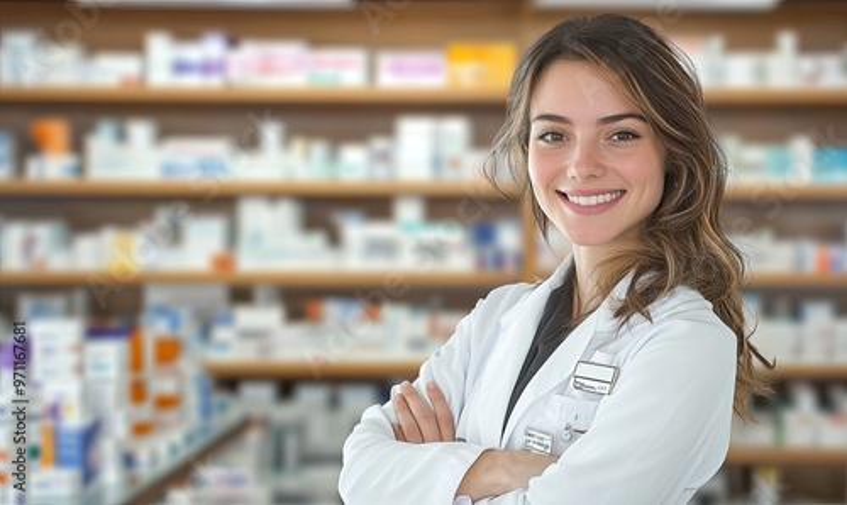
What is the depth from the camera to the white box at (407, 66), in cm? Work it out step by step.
Opposite edges: (376, 68), (446, 68)
True size across the line of sight ≈ 30.8 cm
Size in the image = 446 - 376 = 70 px
Focal length ≈ 930 px
Distance = focal length × true size / size in the image = 930 × 30.8 / 70 = 409.2 cm
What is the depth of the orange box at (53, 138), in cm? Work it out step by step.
Opposite edges: (30, 132), (71, 132)
True size across the line of sight ≈ 18.7 cm
Size in the image = 71 - 30 = 41 px
Distance = focal length × true size / size in the image = 930 × 18.7 / 41 = 424.2 cm
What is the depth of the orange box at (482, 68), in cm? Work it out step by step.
Opposite edges: (447, 63), (515, 63)
True size across the line of sight ≈ 30.4 cm
Size in the image = 515 - 447 = 68 px
Distance = focal length × true size / size in the image = 930 × 30.4 / 68 = 415.8 cm
